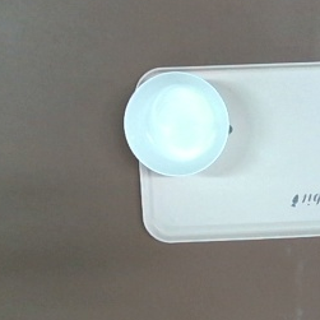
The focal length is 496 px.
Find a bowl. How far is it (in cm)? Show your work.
Location: (176, 122)
Edge pixels: (170, 73), (183, 176)
Size in the image = √((183 − 170)² + (176 − 73)²) = 104 px
Actual size ≈ 12.0 cm
Depth = focal length × actual size / size in the image = 496 × 12.0 / 104 = 57.2 cm
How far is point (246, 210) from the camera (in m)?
0.629
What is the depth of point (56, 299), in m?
0.638
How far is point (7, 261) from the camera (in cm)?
63.1
